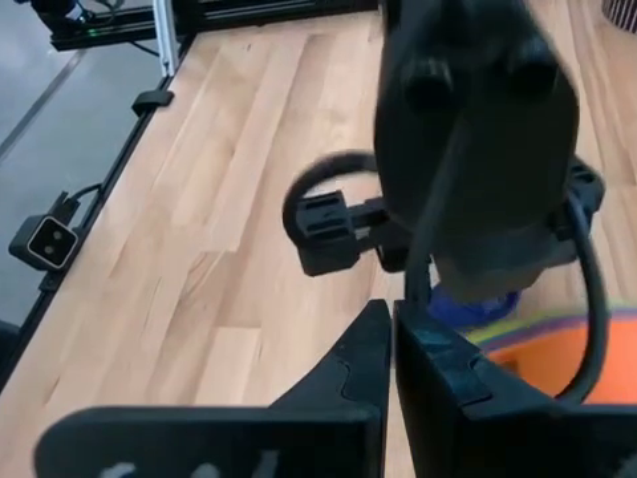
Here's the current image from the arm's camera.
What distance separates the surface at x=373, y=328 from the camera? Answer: Roughly 8.5cm.
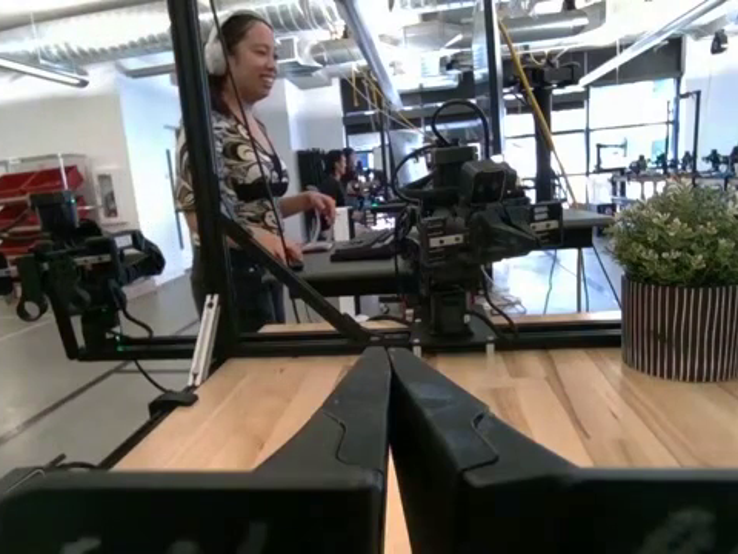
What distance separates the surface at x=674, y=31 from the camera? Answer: Roughly 479.6cm.
